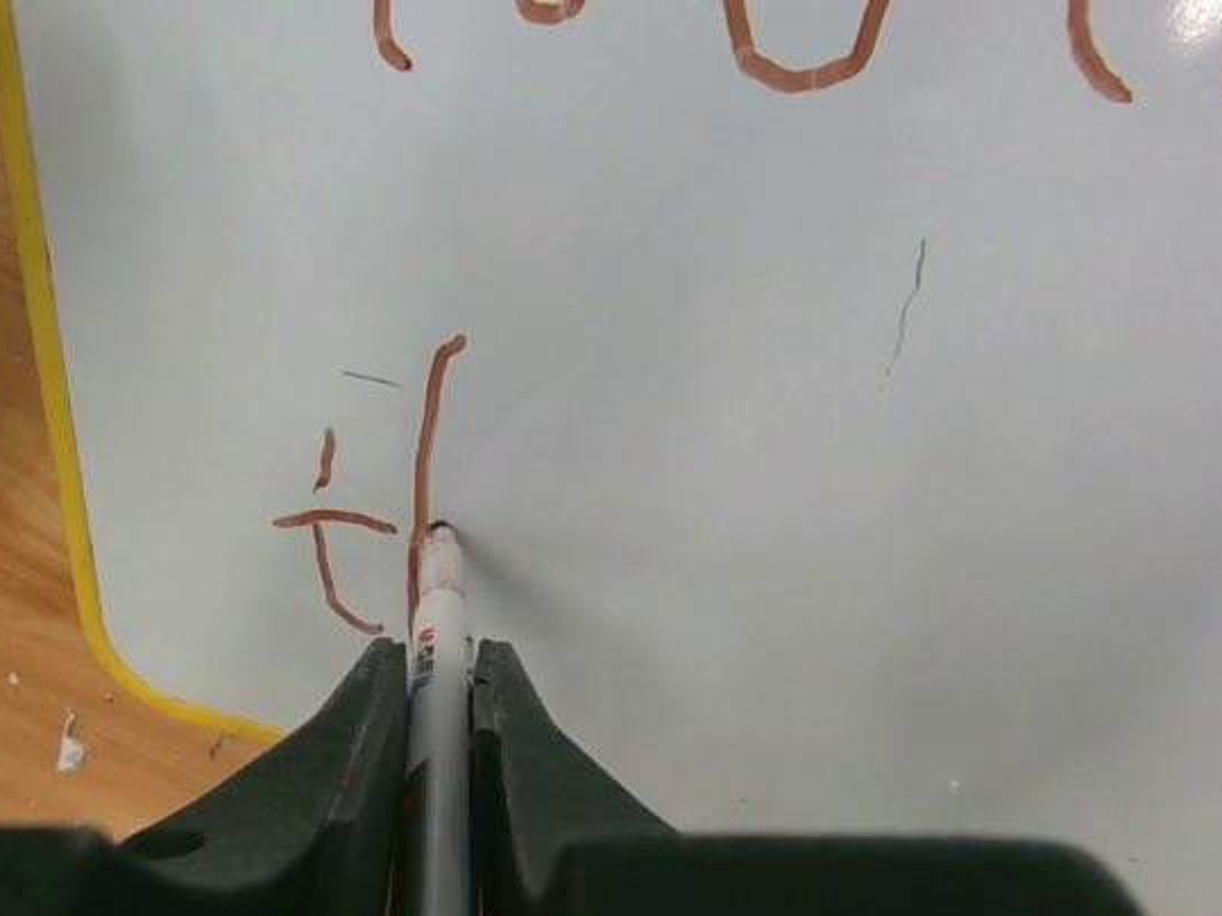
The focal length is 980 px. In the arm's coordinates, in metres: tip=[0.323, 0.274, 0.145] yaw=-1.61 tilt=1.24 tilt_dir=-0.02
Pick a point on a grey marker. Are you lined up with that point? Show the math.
Grey marker: at (440, 613)
Spot straight below the gripper: (448, 666)
Offset right in the picture ≈ -0.001 m
Offset up in the picture ≈ 0.009 m
Picture right, in the arm's axes = (cos(yaw), sin(yaw)) = (cos(-1.61), sin(-1.61)) = (-0.039, -0.999)
Picture up, in the arm's axes = (-sin(yaw), cos(yaw)) = (0.999, -0.039)
Move = offset right × picture right + offset up × picture up = -0.001 × (-0.039, -0.999) + 0.009 × (0.999, -0.039) = (0.009, 0.001) m
Target = tip + move = (0.323, 0.274) + (0.009, 0.001) = (0.332, 0.275) m
Length of the move = √(0.009² + 0.001²) = 0.009 m
Lined up (within 0.02 m)? 0.009 < 0.02, so yes
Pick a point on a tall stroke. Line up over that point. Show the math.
Tall stroke: at (422, 472)
Spot straight below the gripper: (448, 666)
Offset right in the picture ≈ -0.009 m
Offset up in the picture ≈ 0.045 m
Picture right, in the arm's axes = (cos(yaw), sin(yaw)) = (cos(-1.61), sin(-1.61)) = (-0.039, -0.999)
Picture up, in the arm's axes = (-sin(yaw), cos(yaw)) = (0.999, -0.039)
Move = offset right × picture right + offset up × picture up = -0.009 × (-0.039, -0.999) + 0.045 × (0.999, -0.039) = (0.045, 0.007) m
Target = tip + move = (0.323, 0.274) + (0.045, 0.007) = (0.368, 0.281) m
Length of the move = √(0.045² + 0.007²) = 0.046 m
Lined up before moving (within 0.02 m)? 0.046 ≥ 0.02, so no
